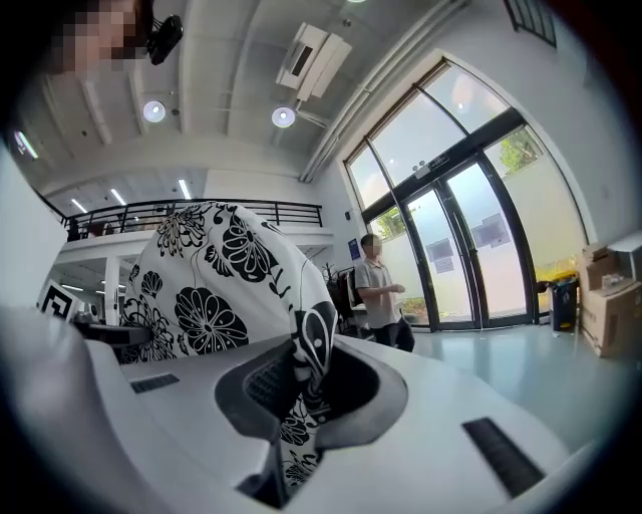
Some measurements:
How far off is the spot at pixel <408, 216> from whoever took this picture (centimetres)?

249.7 cm.

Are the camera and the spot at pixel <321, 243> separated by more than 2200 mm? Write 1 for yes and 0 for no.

1

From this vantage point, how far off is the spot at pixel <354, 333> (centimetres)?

310.7 cm.

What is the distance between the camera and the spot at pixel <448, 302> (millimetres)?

1941 mm.

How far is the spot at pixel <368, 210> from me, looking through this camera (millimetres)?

3213 mm.

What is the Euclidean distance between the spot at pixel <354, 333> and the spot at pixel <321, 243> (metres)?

2.299 m.

